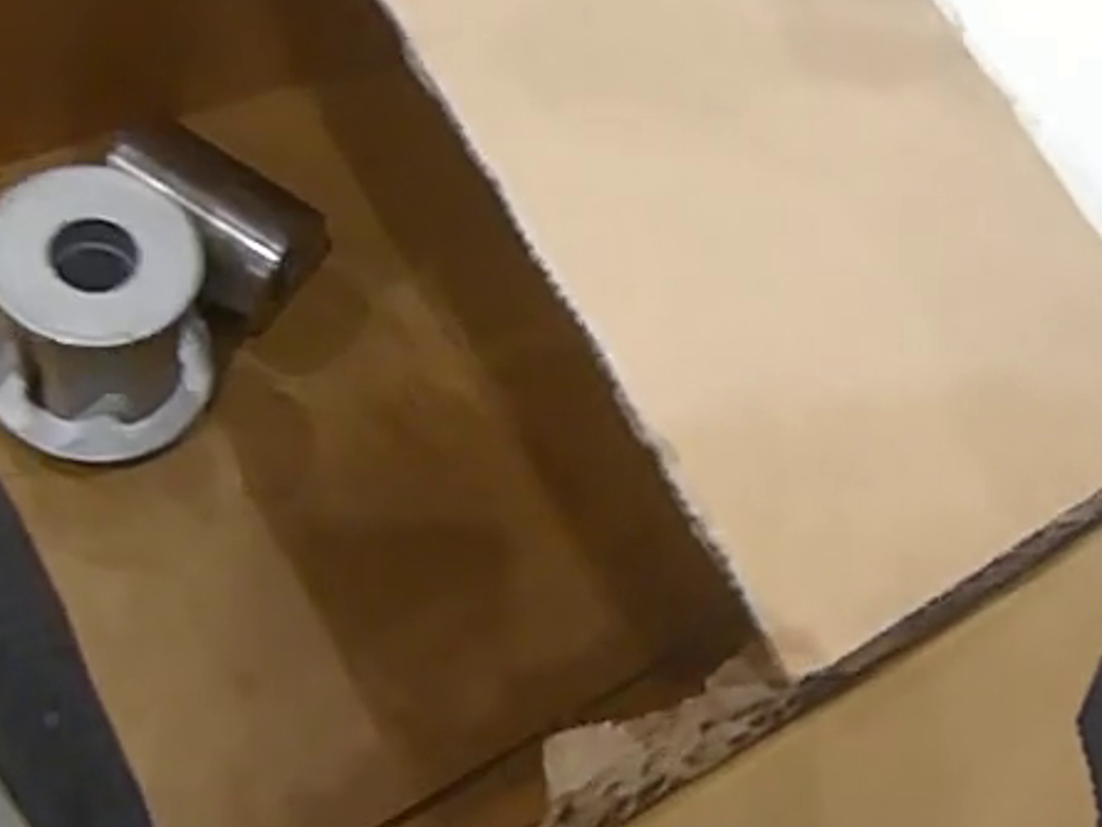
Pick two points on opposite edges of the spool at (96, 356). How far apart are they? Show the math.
True size ≈ 7.4 cm
Opposite edges: (96, 167), (96, 464)
Size in pixels = 464 − 167 = 297 px
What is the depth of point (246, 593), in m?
0.305
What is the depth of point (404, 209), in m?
0.361
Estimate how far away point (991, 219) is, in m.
0.223
